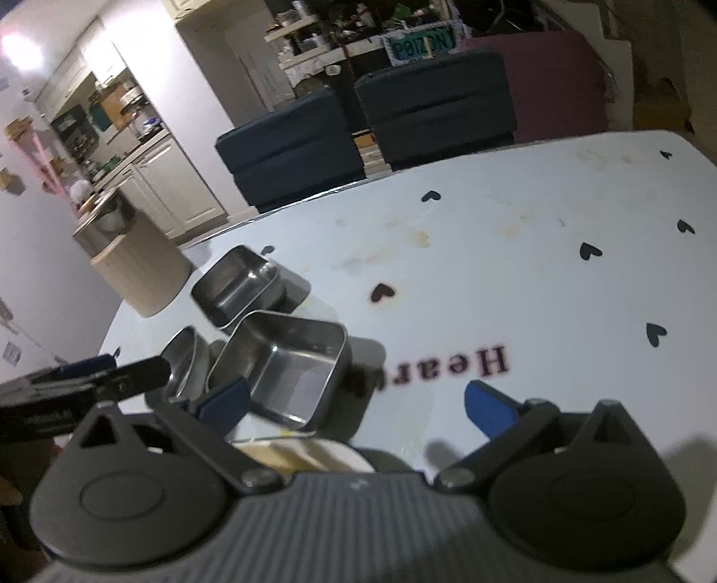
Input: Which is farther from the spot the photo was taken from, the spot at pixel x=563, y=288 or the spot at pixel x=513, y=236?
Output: the spot at pixel x=513, y=236
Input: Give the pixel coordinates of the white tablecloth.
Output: x=537, y=269
